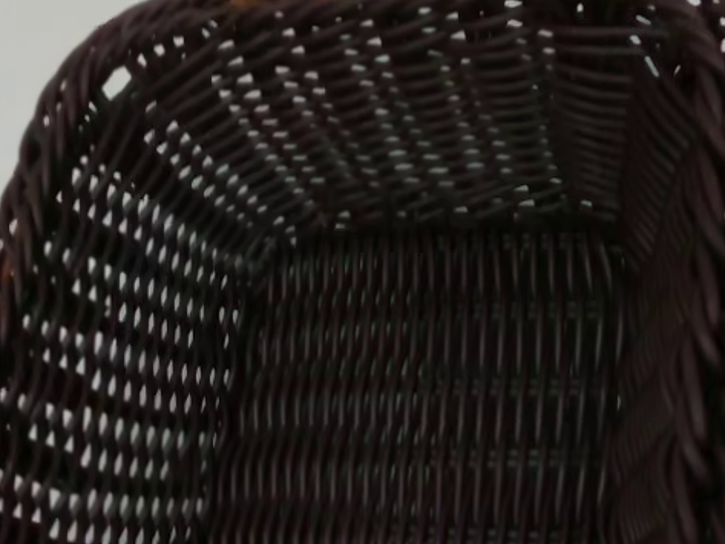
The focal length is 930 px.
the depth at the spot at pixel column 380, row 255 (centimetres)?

33.0

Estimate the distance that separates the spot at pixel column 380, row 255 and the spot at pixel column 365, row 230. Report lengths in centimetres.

1.1

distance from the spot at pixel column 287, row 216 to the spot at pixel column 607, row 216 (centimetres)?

11.1

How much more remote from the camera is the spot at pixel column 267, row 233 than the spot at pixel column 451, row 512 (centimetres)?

5.2

